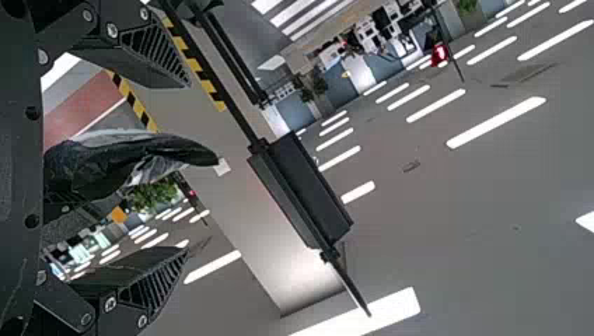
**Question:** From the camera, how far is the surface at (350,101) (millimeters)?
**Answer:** 9998 mm

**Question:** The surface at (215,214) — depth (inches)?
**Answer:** 100.3 in

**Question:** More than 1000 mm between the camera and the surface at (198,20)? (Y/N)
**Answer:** Y

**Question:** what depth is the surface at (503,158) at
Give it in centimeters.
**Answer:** 317.6 cm

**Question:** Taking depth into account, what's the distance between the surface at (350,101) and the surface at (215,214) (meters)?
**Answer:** 8.248 m

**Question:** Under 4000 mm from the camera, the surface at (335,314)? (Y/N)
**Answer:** Y

